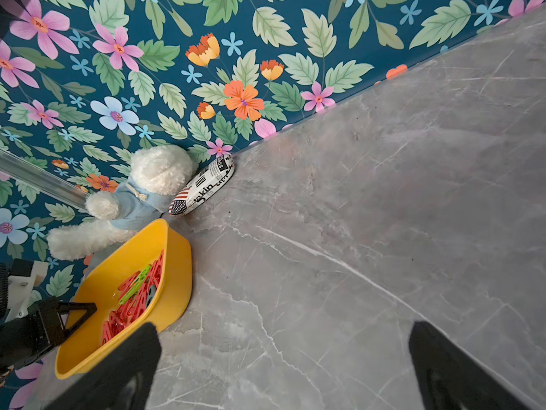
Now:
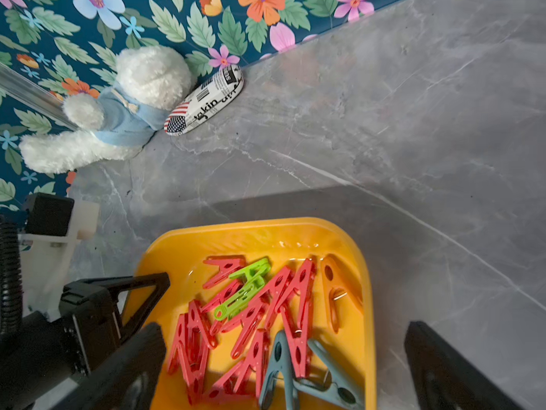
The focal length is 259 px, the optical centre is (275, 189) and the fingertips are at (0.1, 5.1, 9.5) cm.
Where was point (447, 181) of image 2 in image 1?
[393, 247]
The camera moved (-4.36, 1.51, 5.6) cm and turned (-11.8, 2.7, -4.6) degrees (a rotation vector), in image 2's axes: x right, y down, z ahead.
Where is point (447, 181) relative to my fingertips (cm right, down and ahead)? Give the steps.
Same point in image 1: (393, 247)
Lens distortion: small
Without the rotation = (393, 247) rotated by (11.8, -2.7, 4.6) degrees = (373, 200)
Shift in x = 373 - 447 = -74 px
Pixels from centre = 373 - 275 = 98 px
Depth = (focal length · move right - pixels from centre · move ahead) / shift = (259 · (-4.36) - 98 · 5.6) / (-74) = (-1129.24 - 548.8) / (-74) = -1678.04 / (-74) = 22.7 cm
Right of the camera = (x - centre x) · depth / focal length = (447 - 275) · 22.7 / 259 = 15.1 cm
Down from the camera = (y - centre y) · depth / focal length = (181 - 189) · 22.7 / 259 = -0.7 cm
From the fingertips = (right, down, depth) - fingertips = (15.1, -0.7, 22.7) - (0.1, 5.1, 9.5) = (15.0, -5.8, 13.2) cm
If I closed now, would that point be between the fingertips? no
